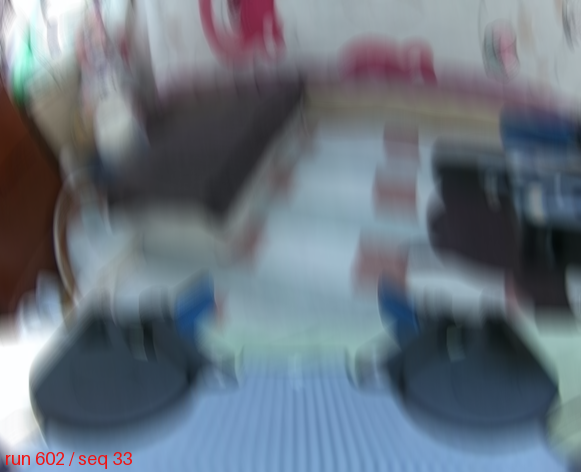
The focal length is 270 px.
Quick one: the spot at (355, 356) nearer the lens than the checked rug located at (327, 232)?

yes

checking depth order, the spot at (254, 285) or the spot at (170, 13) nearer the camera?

spot at (254, 285)

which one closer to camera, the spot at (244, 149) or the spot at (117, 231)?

spot at (244, 149)

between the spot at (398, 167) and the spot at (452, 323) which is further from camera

spot at (398, 167)

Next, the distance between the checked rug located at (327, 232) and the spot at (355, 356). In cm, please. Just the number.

18.4

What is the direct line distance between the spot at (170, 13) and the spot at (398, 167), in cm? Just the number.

65.1

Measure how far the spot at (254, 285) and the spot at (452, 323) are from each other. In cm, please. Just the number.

29.4

